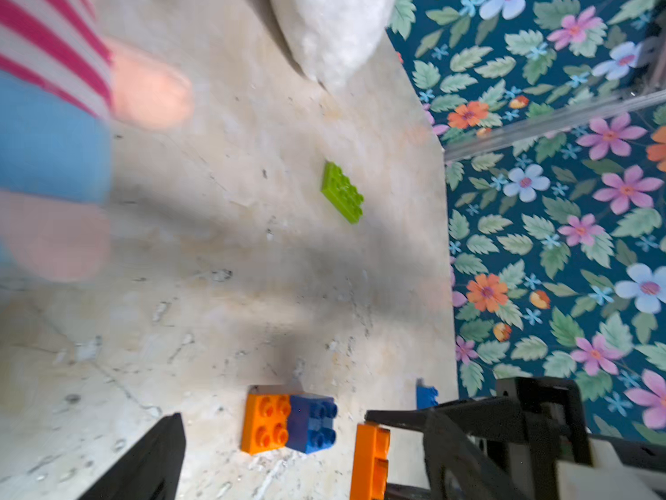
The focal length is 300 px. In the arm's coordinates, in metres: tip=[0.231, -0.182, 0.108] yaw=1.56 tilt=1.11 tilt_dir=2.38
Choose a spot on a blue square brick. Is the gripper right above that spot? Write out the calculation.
Blue square brick: at (313, 424)
Spot straight below the gripper: (154, 398)
Gap right in the image ≈ 0.097 m
Gap up in the image ≈ -0.026 m
Image right, in the arm's axes = (cos(yaw), sin(yaw)) = (cos(1.56), sin(1.56)) = (0.011, 1.000)
Image up, in the arm's axes = (-sin(yaw), cos(yaw)) = (-1.000, 0.011)
Move = gap right × image right + gap up × image up = 0.097 × (0.011, 1.000) + (-0.026) × (-1.000, 0.011) = (0.027, 0.097) m
Goal = tip + move = (0.231, -0.182) + (0.027, 0.097) = (0.258, -0.085) m
Length of the move = √(0.027² + 0.097²) = 0.101 m
Lined up (within 0.02 m)? 0.101 ≥ 0.02, so no
